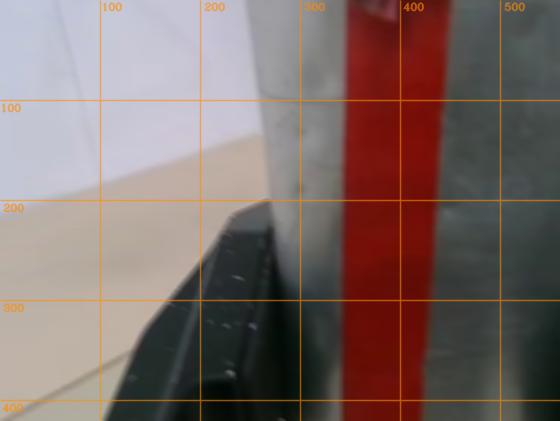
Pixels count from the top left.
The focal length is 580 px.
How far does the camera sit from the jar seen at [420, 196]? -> Judging by eye, the jar seen at [420, 196] is 5.7 centimetres from the camera.
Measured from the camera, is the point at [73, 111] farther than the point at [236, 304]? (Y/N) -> Y.
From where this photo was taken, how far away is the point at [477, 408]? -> From the lens, the point at [477, 408] is about 6.7 centimetres away.
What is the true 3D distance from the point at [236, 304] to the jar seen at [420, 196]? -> The estimated distance from the jar seen at [420, 196] to the point at [236, 304] is 2.4 centimetres.
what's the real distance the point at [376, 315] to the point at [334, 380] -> Measured point to point, the point at [376, 315] and the point at [334, 380] are 1.2 centimetres apart.
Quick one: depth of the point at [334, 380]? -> From where the picture was taken, the point at [334, 380] is about 7.0 centimetres away.
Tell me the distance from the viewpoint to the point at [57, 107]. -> The point at [57, 107] appears at a camera distance of 64.1 centimetres.
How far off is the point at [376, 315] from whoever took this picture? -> The camera depth at the point at [376, 315] is 6.3 centimetres.
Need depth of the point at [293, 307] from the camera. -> The point at [293, 307] lies at roughly 7.1 centimetres from the camera.
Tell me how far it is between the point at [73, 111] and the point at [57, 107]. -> Straight-line distance, the point at [73, 111] to the point at [57, 107]: 1.7 centimetres.
